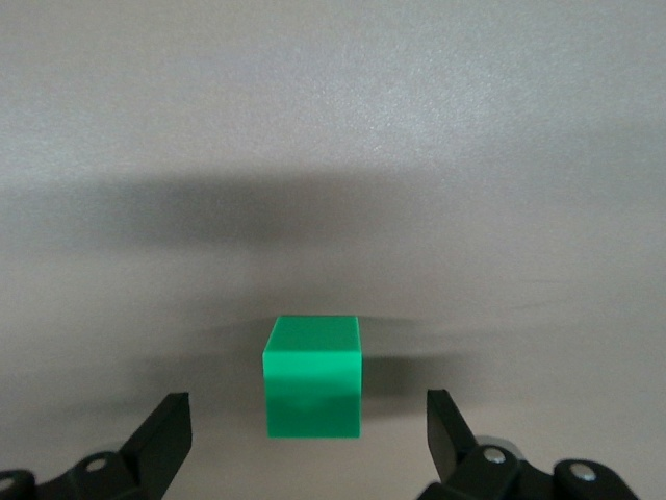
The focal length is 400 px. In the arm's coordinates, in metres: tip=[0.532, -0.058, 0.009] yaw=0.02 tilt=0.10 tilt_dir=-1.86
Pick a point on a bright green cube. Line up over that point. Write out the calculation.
Bright green cube: at (312, 392)
Where the gripper would land: (309, 398)
Error right in the image ~ 0.003 m
Error up in the image ~ 0.014 m
Image right, in the arm's axes = (cos(yaw), sin(yaw)) = (cos(0.02), sin(0.02)) = (1.000, 0.020)
Image up, in the arm's axes = (-sin(yaw), cos(yaw)) = (-0.020, 1.000)
Move = error right * image right + error up * image up = 0.003 * (1.000, 0.020) + 0.014 * (-0.020, 1.000) = (0.003, 0.014) m
Goal = tip + move = (0.532, -0.058) + (0.003, 0.014) = (0.535, -0.044) m
Length of the move = sqrt(0.003**2 + 0.014**2) = 0.014 m
Already lined up (within 0.02 m)? 0.014 < 0.02, so yes
